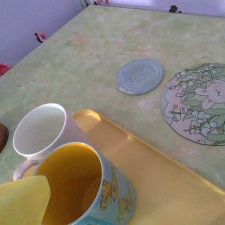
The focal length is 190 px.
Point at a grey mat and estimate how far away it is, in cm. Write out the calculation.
Location: (140, 77)
Edges: (116, 81), (164, 73)
Apparent size = sqrt((164 - 116)**2 + (81 - 73)**2) = 49 px
Real size ~ 10.5 cm
Depth = focal length * real size / apparent size = 190 * 10.5 / 49 = 40.7 cm
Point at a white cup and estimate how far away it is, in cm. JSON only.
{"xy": [43, 130], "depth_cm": 29.1}
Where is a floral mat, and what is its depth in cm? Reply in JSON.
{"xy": [215, 103], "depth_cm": 32.8}
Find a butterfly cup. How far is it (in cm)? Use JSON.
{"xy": [80, 191], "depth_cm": 26.9}
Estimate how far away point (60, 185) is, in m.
0.228
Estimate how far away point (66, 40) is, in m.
0.606
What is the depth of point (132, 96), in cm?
39.0
